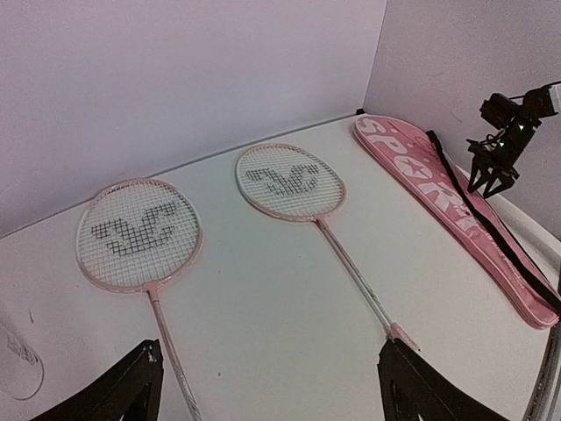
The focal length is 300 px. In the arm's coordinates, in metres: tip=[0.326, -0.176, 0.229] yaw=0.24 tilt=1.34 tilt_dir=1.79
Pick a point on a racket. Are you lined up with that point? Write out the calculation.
Racket: pixel (138, 230)
Going straight down, the gripper lands: below the image
Error right in the image ≈ -0.183 m
Error up in the image ≈ 0.267 m
Image right, in the arm's axes = (cos(yaw), sin(yaw)) = (cos(0.24), sin(0.24)) = (0.971, 0.238)
Image up, in the arm's axes = (-sin(yaw), cos(yaw)) = (-0.238, 0.971)
Move = error right * image right + error up * image up = -0.183 * (0.971, 0.238) + 0.267 * (-0.238, 0.971) = (-0.241, 0.216) m
Goal = tip + move = (0.326, -0.176) + (-0.241, 0.216) = (0.085, 0.040) m
Distance to move = sqrt((-0.241)^2 + 0.216^2) = 0.324 m
Lined up (within 0.02 m)? 0.324 >= 0.02, so no
